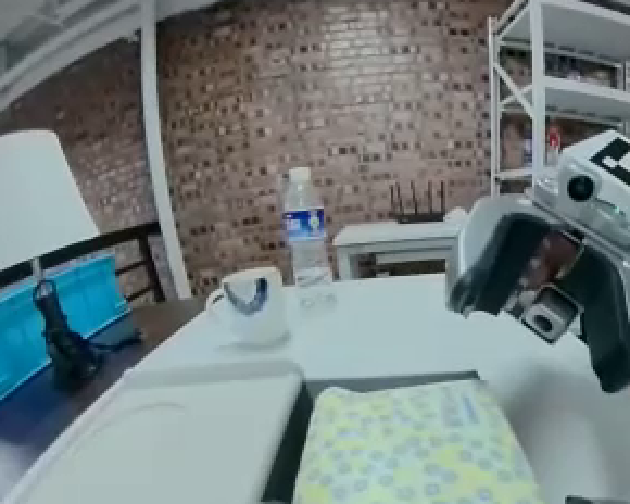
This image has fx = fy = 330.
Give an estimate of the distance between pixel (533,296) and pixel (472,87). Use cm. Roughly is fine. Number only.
212
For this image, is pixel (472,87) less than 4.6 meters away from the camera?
Yes.
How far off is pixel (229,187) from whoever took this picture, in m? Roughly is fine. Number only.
2.31
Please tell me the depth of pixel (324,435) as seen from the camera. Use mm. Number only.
103
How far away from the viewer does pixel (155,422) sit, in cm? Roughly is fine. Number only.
18
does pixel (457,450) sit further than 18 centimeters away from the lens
No.
